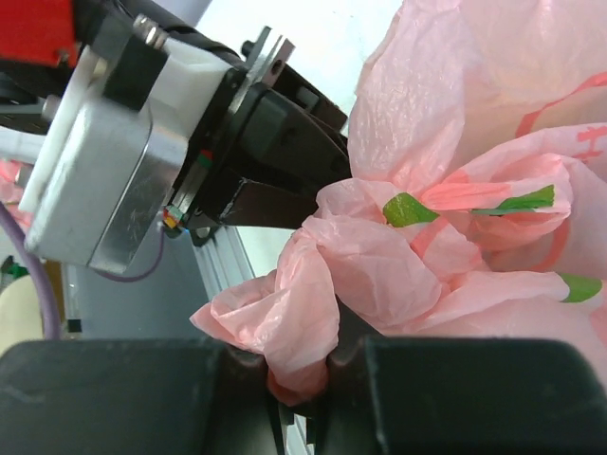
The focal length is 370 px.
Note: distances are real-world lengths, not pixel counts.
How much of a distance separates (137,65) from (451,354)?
0.302ft

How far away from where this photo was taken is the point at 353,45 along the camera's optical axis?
0.401 metres

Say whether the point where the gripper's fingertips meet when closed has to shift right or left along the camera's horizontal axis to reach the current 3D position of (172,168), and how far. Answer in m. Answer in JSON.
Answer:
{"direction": "left", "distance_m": 0.032}

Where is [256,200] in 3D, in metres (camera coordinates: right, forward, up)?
(-0.017, 0.143, 0.010)

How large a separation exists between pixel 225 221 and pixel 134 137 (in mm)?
54

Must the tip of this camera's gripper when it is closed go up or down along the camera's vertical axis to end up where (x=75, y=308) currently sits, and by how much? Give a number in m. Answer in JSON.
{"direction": "down", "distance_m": 0.168}

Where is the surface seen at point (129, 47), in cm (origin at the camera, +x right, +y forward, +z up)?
(-4.0, 8.6, 4.1)

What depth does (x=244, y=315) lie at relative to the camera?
0.272 feet

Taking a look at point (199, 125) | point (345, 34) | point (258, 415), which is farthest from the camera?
point (345, 34)

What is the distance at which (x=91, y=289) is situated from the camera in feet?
2.598

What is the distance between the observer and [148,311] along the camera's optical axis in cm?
61.4

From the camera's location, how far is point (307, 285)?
0.086m

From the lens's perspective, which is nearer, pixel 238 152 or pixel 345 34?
pixel 238 152

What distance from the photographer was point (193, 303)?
532 mm

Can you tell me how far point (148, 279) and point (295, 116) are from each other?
1.885ft

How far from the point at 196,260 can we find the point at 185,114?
43.7 cm

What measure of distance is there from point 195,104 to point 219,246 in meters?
0.396

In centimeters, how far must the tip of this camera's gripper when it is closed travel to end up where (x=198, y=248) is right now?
41.8

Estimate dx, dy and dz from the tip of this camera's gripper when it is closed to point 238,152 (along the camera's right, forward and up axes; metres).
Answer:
(-0.020, -0.016, 0.045)

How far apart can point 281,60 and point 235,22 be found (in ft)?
1.650

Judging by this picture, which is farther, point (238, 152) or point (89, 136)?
point (238, 152)

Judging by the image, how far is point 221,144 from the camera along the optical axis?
13.3 centimetres

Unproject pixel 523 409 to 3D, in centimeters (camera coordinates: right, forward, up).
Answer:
(1.7, 2.8, -1.4)

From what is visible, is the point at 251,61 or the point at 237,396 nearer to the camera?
the point at 237,396

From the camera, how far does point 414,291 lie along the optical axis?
0.111 m

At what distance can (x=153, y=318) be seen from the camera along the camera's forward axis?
60.2 centimetres

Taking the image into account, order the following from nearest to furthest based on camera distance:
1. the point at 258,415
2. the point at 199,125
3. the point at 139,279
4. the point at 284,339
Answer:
the point at 258,415, the point at 284,339, the point at 199,125, the point at 139,279
